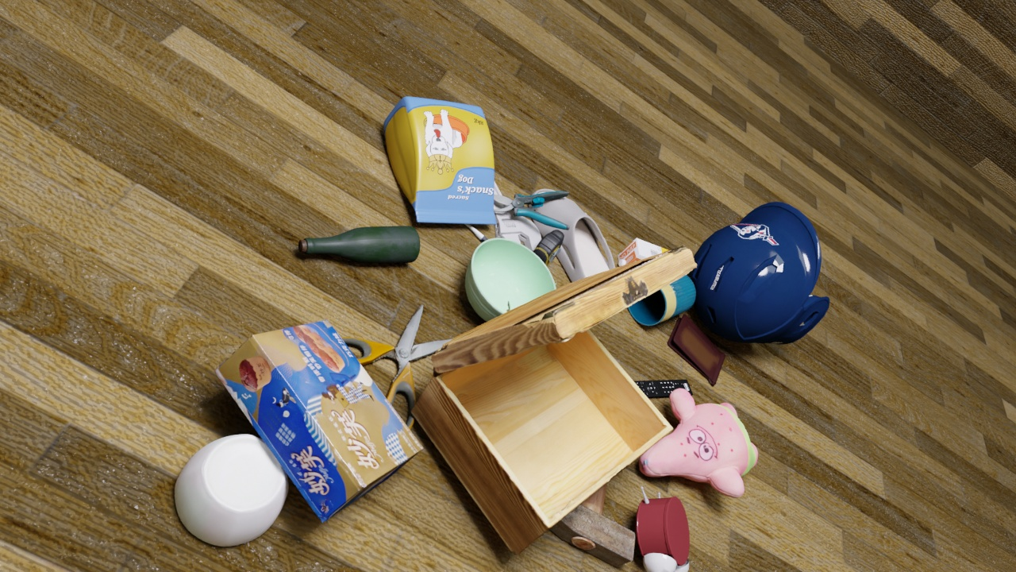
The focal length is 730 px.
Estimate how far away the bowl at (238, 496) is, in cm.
77.5
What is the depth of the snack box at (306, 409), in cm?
83.4
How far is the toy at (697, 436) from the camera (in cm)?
115.0
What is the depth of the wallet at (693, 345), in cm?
134.1
